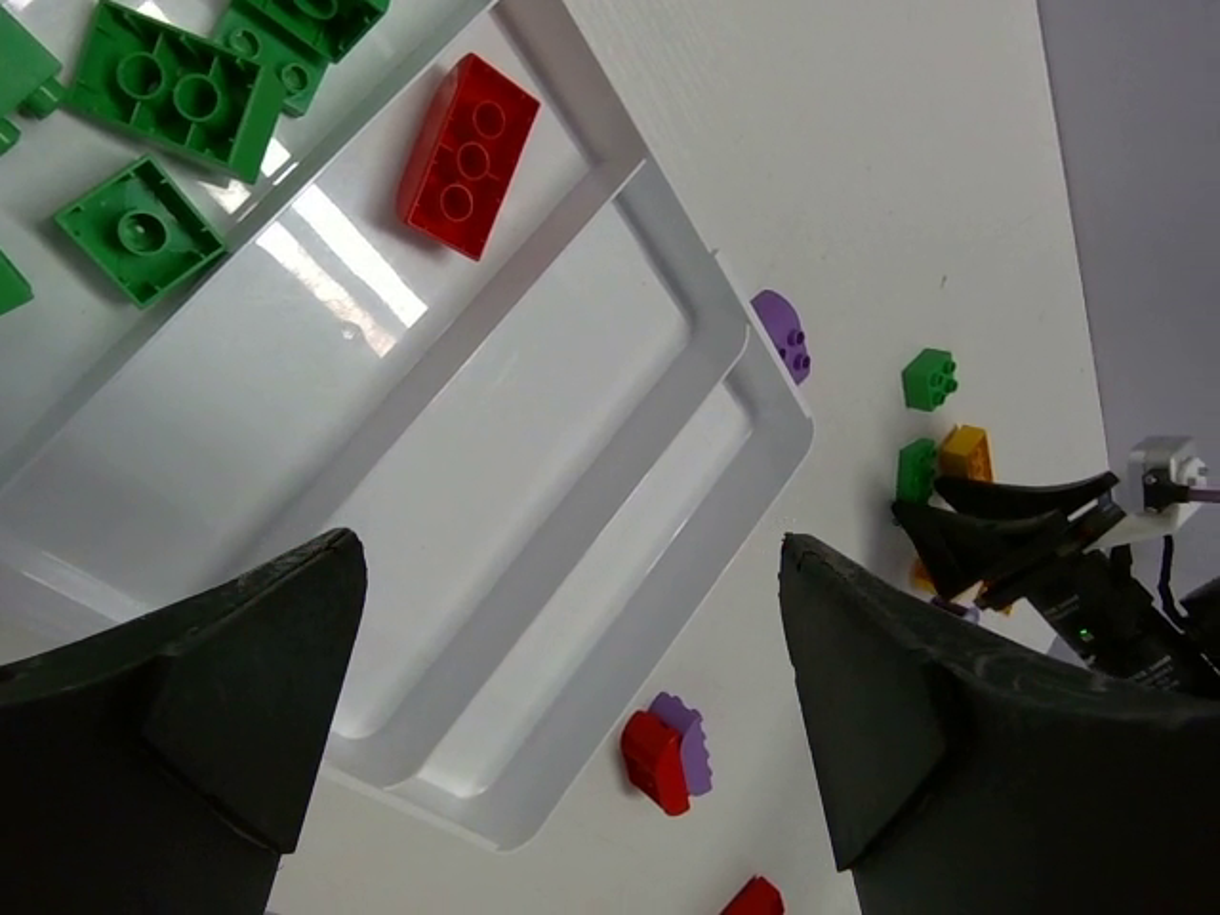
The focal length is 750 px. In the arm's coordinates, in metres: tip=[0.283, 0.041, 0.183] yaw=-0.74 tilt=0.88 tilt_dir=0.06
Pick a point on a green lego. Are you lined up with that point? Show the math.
Green lego: pixel (134, 223)
Spot straight below the gripper: (287, 407)
Gap right in the image ≈ -0.043 m
Gap up in the image ≈ 0.064 m
Image right, in the arm's axes = (cos(yaw), sin(yaw)) = (cos(-0.74), sin(-0.74)) = (0.738, -0.674)
Image up, in the arm's axes = (-sin(yaw), cos(yaw)) = (0.674, 0.738)
Move = gap right × image right + gap up × image up = -0.043 × (0.738, -0.674) + 0.064 × (0.674, 0.738) = (0.011, 0.076) m
Goal = tip + move = (0.283, 0.041) + (0.011, 0.076) = (0.294, 0.117) m
Distance to move = √(0.011² + 0.076²) = 0.077 m
Lined up (within 0.02 m)? 0.077 ≥ 0.02, so no
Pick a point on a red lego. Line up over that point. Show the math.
Red lego: pixel (481, 115)
Spot straight below the gripper: (287, 407)
Gap right in the image ≈ 0.071 m
Gap up in the image ≈ 0.102 m
Image right, in the arm's axes = (cos(yaw), sin(yaw)) = (cos(-0.74), sin(-0.74)) = (0.738, -0.674)
Image up, in the arm's axes = (-sin(yaw), cos(yaw)) = (0.674, 0.738)
Move = gap right × image right + gap up × image up = 0.071 × (0.738, -0.674) + 0.102 × (0.674, 0.738) = (0.121, 0.027) m
Goal = tip + move = (0.283, 0.041) + (0.121, 0.027) = (0.404, 0.068) m
Distance to move = √(0.121² + 0.027²) = 0.124 m
Lined up already (within 0.02 m)? 0.124 ≥ 0.02, so no
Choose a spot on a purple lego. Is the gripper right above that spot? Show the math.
Purple lego: pixel (668, 706)
Spot straight below the gripper: (287, 407)
Gap right in the image ≈ 0.195 m
Gap up in the image ≈ -0.209 m
Image right, in the arm's axes = (cos(yaw), sin(yaw)) = (cos(-0.74), sin(-0.74)) = (0.738, -0.674)
Image up, in the arm's axes = (-sin(yaw), cos(yaw)) = (0.674, 0.738)
Move = gap right × image right + gap up × image up = 0.195 × (0.738, -0.674) + (-0.209) × (0.674, 0.738) = (0.003, -0.286) m
Goal = tip + move = (0.283, 0.041) + (0.003, -0.286) = (0.286, -0.245) m
Distance to move = √(0.003² + (-0.286)²) = 0.286 m
Lined up (within 0.02 m)? 0.286 ≥ 0.02, so no
